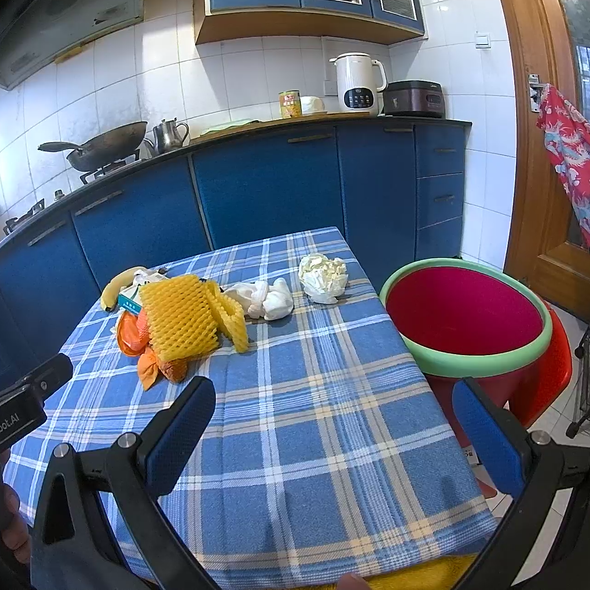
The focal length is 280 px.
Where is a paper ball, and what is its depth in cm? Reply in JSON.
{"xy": [323, 278], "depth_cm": 33.1}
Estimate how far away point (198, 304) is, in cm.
27.9
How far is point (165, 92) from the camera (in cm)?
78.7
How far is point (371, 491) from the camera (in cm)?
15.7
